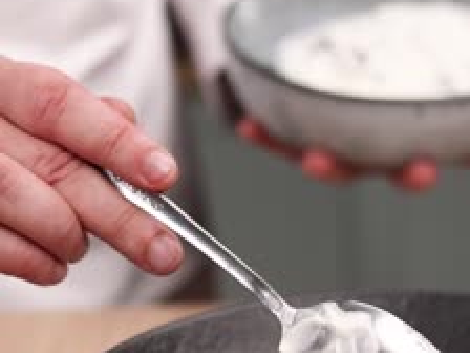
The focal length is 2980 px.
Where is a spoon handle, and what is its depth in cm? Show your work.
Pixel: (202, 242)
Opposite edges: (103, 171), (292, 314)
Size in the image = √((292 - 103)² + (314 - 171)²) = 237 px
Actual size ≈ 7.1 cm
Distance = focal length × actual size / size in the image = 2980 × 7.1 / 237 = 89.3 cm
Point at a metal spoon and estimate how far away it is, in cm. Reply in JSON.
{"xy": [338, 347], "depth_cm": 86.6}
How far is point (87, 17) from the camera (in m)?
1.228
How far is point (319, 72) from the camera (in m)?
1.160
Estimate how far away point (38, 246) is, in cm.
90.7
